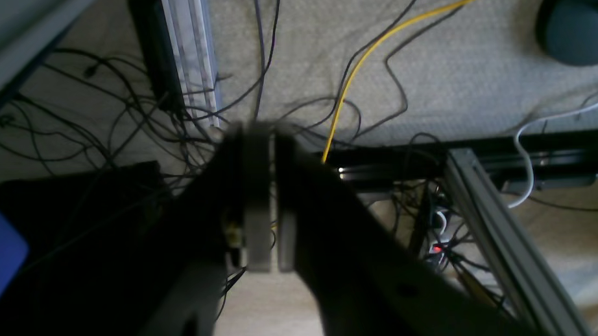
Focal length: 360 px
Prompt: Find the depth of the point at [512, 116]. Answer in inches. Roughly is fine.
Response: Close to 32 in.

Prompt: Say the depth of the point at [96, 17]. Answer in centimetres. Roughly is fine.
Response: 60 cm.

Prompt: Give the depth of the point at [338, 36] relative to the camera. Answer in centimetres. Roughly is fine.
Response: Approximately 65 cm.

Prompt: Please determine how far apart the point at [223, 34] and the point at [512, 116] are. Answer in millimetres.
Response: Roughly 632 mm in a straight line.

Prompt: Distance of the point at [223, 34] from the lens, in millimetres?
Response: Roughly 625 mm from the viewpoint.

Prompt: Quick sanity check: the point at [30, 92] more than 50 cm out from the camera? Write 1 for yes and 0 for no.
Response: 1

